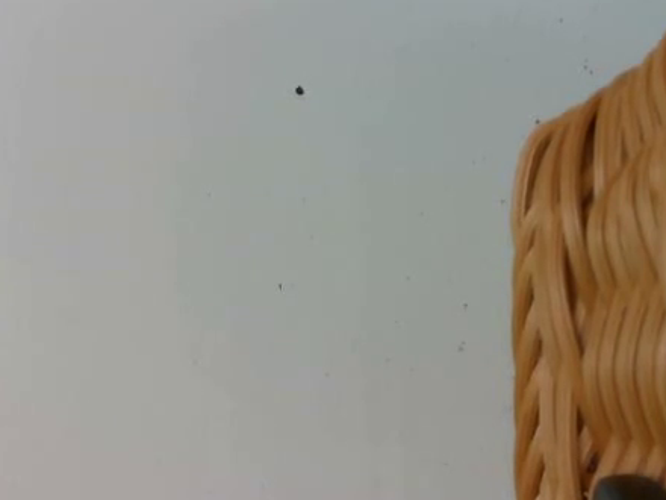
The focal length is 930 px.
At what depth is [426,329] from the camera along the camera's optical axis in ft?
0.841

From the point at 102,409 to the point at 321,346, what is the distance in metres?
0.058

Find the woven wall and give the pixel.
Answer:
(665,317)

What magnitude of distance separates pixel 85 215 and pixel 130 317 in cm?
2.7

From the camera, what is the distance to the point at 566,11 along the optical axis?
0.933 ft

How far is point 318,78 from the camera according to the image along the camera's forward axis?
10.08 inches

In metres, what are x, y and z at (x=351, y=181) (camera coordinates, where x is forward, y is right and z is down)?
(0.255, 0.005, -0.019)

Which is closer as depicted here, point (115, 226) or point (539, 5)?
point (115, 226)

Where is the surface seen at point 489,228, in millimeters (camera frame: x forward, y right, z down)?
(267, 45, -6)

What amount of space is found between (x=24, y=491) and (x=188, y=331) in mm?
53

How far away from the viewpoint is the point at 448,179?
0.264 meters

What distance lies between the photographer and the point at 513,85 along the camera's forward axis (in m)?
0.274

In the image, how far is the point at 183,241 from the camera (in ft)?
0.780

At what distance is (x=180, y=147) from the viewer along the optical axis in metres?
0.241

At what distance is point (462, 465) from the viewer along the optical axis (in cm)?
25.4

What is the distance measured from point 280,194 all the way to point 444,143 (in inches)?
2.03

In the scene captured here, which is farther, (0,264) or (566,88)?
(566,88)
